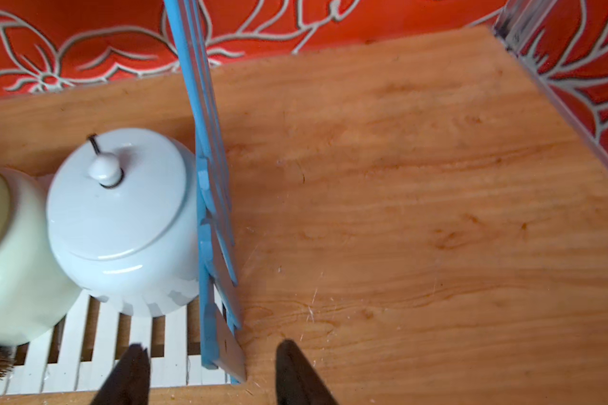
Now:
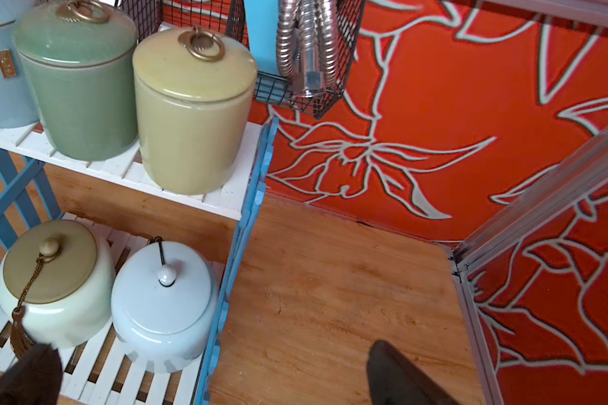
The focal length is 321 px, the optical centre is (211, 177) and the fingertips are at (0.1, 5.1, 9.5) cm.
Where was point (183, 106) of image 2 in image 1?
out of view
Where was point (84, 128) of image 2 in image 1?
out of view
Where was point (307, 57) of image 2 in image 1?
out of view
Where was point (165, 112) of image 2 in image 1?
out of view
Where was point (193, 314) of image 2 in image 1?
[168, 208]
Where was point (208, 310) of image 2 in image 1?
[189, 195]
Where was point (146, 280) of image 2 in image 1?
[82, 191]
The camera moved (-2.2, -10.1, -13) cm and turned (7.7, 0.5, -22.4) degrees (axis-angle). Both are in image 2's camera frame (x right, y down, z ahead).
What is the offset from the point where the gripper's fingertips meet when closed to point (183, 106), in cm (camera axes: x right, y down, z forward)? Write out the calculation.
Match in image 1: out of view, so can't triangulate
Estimated depth ≈ 18.4 cm
Right of the camera ≈ -1.6 cm
Down from the camera ≈ -3.8 cm
Offset = (right, down, depth) - fingertips = (-1.6, -3.8, 18.4) - (0.1, 5.1, 9.5) = (-1.7, -8.9, 8.9) cm
Would the fingertips close on that exact spot? no
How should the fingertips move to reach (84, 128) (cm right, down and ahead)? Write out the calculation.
Match in image 1: out of view, so can't triangulate
Estimated depth ≈ 23.1 cm
Right of the camera ≈ -9.1 cm
Down from the camera ≈ -3.3 cm
Offset = (right, down, depth) - fingertips = (-9.1, -3.3, 23.1) - (0.1, 5.1, 9.5) = (-9.2, -8.4, 13.6) cm
Would the fingertips close on that exact spot? no
